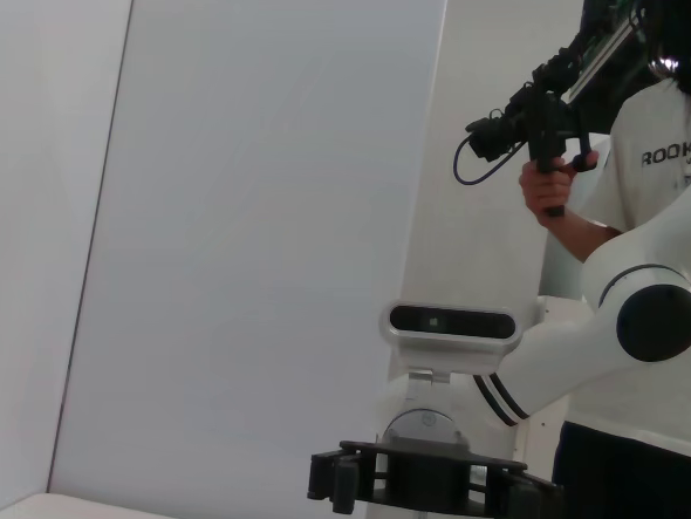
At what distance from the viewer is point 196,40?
89.6 cm

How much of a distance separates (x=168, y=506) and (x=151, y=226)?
0.34 m

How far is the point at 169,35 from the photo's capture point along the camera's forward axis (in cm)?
89.5

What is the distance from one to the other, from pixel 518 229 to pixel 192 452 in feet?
3.23

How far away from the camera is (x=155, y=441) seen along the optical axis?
860mm

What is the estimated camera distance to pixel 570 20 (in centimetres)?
191.5

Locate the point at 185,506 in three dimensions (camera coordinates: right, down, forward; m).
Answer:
(-0.193, 0.299, 0.861)

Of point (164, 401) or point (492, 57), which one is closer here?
point (164, 401)

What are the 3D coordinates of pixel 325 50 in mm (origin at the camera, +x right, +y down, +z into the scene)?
(-26, -261, 898)

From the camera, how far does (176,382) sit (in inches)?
33.88

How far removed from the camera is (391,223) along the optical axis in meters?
0.88

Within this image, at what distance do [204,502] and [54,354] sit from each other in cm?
25.0

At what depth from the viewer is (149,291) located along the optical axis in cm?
86.6

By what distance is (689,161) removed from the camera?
975 mm

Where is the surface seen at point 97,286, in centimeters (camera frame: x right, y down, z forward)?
(-30.1, 3.3, 86.2)

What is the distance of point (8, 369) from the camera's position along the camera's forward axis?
738 millimetres

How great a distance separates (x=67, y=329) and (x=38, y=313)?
0.234 feet

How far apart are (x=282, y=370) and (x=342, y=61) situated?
1.286ft

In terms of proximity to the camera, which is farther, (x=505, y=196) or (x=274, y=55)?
(x=505, y=196)

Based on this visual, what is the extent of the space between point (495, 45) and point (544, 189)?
1.10m

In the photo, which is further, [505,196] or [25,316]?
[505,196]
